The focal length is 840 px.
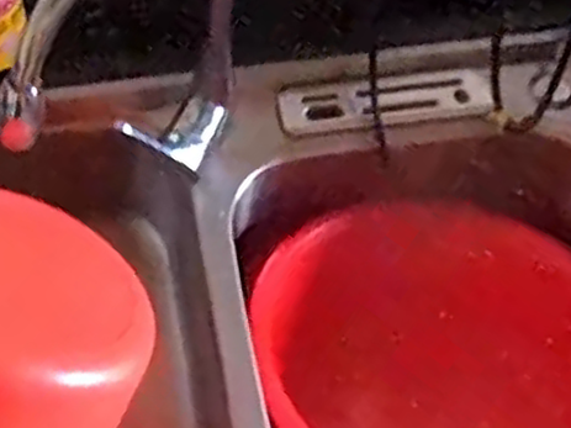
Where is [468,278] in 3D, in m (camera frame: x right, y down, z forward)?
(0.150, 0.052, 0.792)

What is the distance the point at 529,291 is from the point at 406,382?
129mm

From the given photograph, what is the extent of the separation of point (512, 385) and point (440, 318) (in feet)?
0.24

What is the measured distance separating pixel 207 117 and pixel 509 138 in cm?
27.3

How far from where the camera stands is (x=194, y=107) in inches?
26.82

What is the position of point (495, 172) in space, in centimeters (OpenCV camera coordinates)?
(17.6, -4.0, 79.3)

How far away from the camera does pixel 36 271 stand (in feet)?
1.69

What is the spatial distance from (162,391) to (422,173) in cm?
31.9

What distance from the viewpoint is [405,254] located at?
79.9 centimetres

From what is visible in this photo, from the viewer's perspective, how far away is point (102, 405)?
0.51 meters

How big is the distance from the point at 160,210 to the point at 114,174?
2.18 inches

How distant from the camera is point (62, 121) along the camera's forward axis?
72.5 cm

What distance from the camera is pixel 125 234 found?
0.80 m

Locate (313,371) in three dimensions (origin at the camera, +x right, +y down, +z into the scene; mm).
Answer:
(18, 131, 755)

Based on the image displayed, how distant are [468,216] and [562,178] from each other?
8.2 cm

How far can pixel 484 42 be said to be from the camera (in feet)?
2.57

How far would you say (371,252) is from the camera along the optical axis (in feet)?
2.62

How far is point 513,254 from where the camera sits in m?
0.79
